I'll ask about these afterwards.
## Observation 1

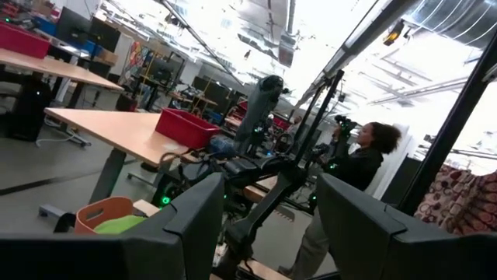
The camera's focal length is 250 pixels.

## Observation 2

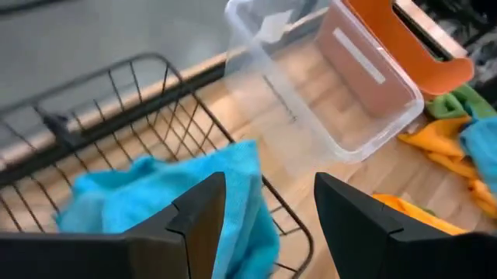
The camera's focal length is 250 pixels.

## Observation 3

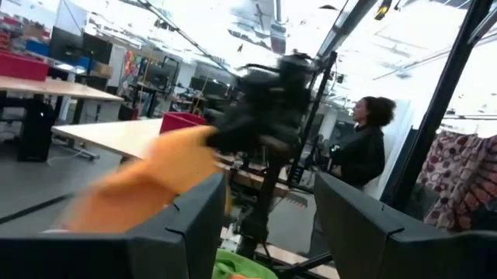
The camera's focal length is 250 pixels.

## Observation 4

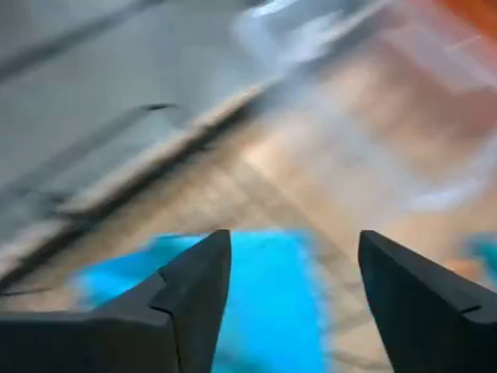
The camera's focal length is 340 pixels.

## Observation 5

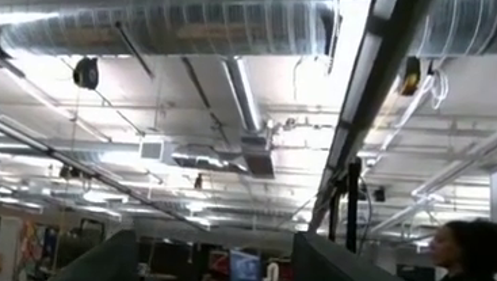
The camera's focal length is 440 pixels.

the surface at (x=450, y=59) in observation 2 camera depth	0.6m.
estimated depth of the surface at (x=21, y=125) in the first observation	2.7m.
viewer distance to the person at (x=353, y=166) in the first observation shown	1.9m.
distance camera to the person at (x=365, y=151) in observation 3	2.0m.
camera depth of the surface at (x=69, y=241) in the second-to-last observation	0.4m.
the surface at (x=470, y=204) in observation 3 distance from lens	2.3m.
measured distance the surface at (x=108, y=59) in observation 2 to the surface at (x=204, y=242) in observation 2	1.6m.
